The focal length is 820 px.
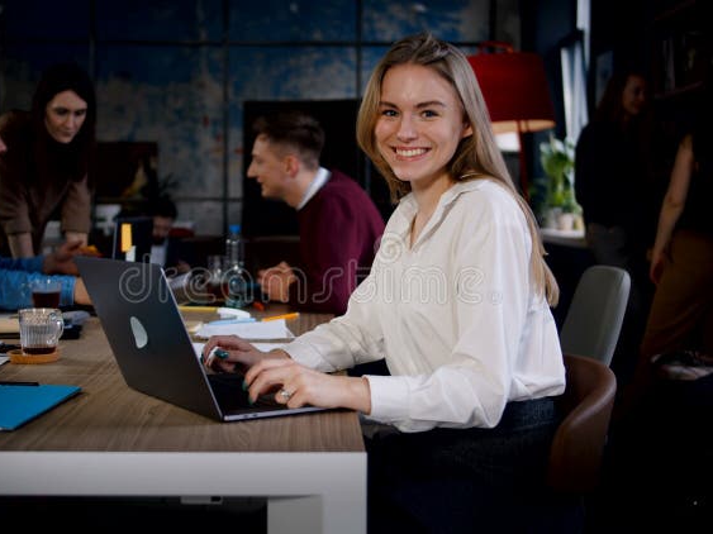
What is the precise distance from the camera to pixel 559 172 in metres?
6.04

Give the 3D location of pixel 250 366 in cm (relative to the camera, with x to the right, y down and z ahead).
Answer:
(-21, 19, 160)

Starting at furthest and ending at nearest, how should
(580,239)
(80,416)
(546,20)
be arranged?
(546,20) > (580,239) > (80,416)

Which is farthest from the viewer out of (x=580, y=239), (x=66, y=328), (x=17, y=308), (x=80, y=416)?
(x=580, y=239)

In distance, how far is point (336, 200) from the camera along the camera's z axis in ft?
10.5

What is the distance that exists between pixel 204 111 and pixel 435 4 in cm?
241

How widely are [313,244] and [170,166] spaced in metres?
4.84

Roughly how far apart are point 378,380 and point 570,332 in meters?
1.02

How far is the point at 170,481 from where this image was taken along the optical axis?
1.09 m

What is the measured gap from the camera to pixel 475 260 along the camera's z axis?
1417 millimetres

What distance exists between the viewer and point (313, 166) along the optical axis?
346 cm

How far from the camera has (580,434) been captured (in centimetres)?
140

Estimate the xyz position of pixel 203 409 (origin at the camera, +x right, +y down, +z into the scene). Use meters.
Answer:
(-0.24, 0.22, 1.28)

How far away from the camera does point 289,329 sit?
7.35 ft

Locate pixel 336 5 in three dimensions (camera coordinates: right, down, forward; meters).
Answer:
(-0.19, -2.47, 7.79)

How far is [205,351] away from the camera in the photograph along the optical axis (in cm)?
161

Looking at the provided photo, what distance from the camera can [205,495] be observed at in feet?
3.65

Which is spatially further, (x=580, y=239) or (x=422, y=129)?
(x=580, y=239)

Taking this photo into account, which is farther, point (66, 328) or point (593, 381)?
point (66, 328)

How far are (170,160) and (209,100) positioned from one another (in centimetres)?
67

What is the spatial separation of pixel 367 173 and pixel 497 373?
6.30m

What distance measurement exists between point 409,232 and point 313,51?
6.27m

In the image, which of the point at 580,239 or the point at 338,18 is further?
the point at 338,18
